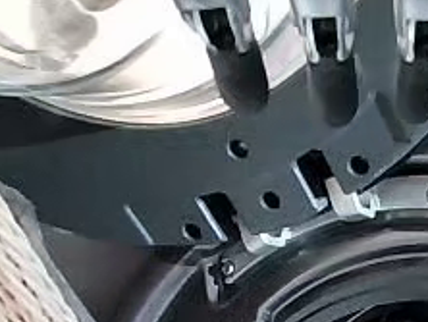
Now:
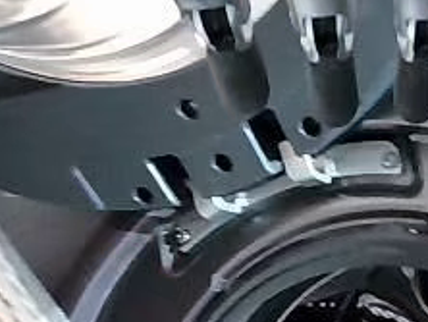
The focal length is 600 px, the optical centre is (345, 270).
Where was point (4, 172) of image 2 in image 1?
[62, 214]
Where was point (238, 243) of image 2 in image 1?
[283, 276]
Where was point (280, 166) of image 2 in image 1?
[326, 202]
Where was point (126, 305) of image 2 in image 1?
out of view
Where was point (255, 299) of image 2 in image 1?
out of view
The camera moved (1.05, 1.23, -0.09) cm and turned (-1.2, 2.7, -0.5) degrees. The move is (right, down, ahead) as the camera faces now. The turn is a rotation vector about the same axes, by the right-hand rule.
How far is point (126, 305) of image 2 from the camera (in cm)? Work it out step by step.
Match in image 1: out of view, so can't triangulate
Estimated depth ≈ 42.2 cm
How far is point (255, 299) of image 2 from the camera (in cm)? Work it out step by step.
Match in image 1: out of view, so can't triangulate
Estimated depth ≈ 40.1 cm
